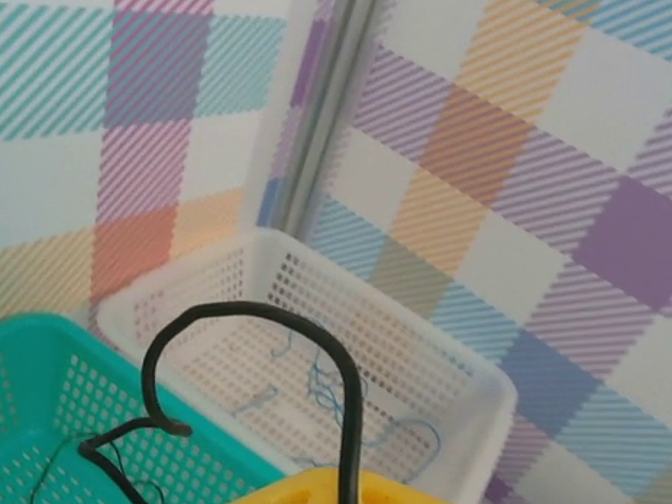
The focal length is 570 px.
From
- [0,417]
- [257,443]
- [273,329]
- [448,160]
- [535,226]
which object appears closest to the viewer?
[257,443]

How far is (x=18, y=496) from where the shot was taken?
427 mm

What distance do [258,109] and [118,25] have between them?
7.12 inches

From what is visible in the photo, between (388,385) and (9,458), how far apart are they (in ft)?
1.24

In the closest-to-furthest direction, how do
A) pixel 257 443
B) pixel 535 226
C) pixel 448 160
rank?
pixel 257 443
pixel 535 226
pixel 448 160

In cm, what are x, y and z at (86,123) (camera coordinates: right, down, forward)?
(-18.2, -9.3, 41.8)

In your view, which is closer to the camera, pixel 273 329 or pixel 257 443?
pixel 257 443

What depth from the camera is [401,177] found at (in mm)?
607

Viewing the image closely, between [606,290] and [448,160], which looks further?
[448,160]

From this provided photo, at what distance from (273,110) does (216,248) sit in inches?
6.13

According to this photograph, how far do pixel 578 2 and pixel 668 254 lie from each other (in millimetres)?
219

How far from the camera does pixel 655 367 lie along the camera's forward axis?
19.65 inches

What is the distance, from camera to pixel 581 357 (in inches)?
21.12

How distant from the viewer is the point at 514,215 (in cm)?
54.4

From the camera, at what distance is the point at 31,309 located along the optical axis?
1.544 ft

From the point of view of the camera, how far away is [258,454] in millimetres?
414

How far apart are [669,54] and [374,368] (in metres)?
0.41

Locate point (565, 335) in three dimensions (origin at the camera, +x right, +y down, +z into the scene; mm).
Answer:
(220, 80, 542)

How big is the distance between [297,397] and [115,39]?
0.38m

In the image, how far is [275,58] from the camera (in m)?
0.54

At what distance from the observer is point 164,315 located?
22.23 inches

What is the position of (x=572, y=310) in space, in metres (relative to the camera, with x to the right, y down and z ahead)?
(0.223, 0.056, 0.532)
